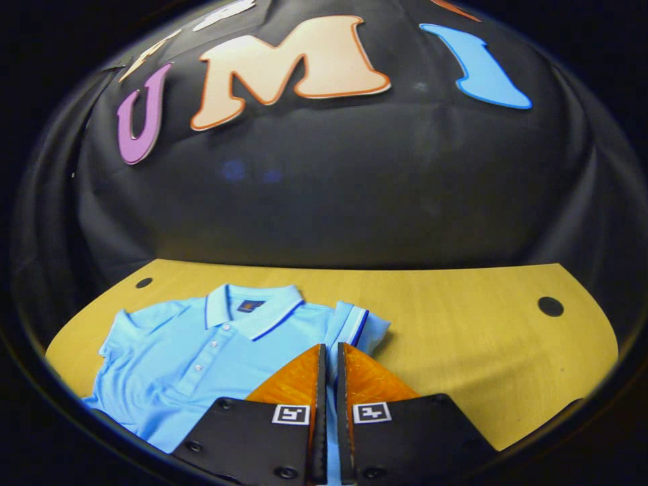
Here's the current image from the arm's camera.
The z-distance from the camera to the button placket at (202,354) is 21 cm.
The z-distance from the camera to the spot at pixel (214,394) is 15 cm.
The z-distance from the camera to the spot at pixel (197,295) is 36 cm.
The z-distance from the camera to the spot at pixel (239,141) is 32 cm.
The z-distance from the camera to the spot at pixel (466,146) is 25 cm.
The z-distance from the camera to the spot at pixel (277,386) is 8 cm.
